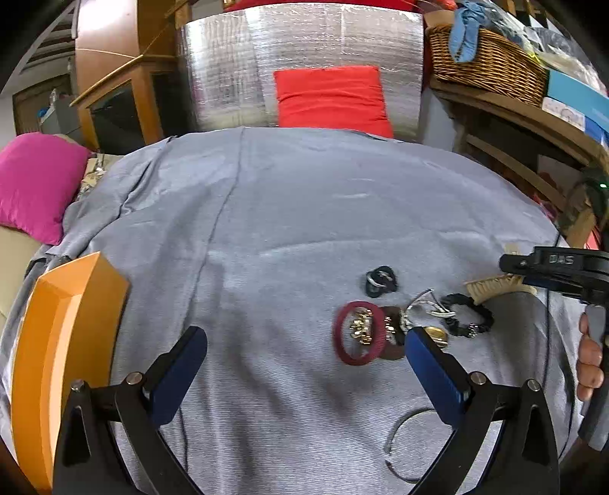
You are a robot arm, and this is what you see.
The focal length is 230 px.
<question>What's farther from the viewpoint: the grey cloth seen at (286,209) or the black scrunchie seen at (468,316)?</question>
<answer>the grey cloth</answer>
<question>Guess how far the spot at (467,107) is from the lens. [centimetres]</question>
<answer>68.5 centimeters</answer>
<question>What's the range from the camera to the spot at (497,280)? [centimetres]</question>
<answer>18.9 centimeters</answer>
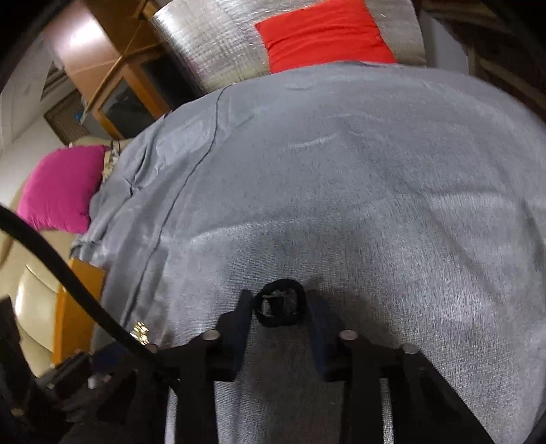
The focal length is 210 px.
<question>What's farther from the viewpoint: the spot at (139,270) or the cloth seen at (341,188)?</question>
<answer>the spot at (139,270)</answer>
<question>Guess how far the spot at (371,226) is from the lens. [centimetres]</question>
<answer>13.3 centimeters</answer>
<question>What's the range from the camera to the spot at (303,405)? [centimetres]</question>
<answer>9.0 centimeters</answer>
